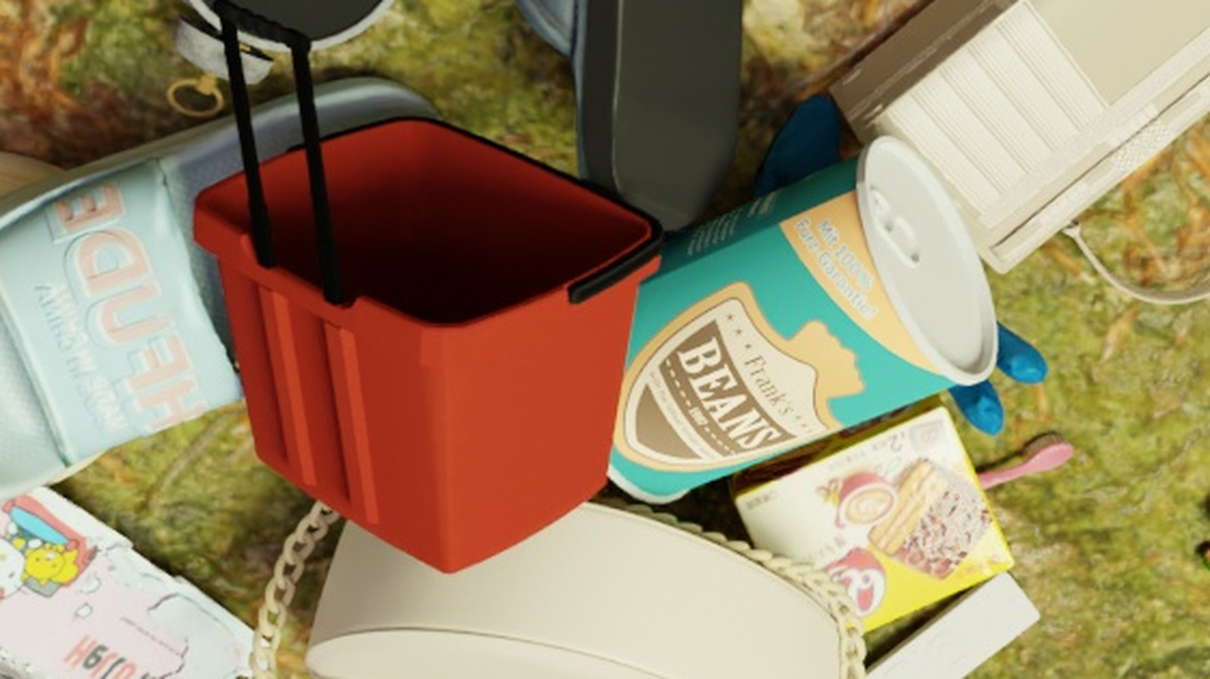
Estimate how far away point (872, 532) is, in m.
0.871
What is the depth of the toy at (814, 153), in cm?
85.0
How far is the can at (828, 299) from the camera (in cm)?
77.6
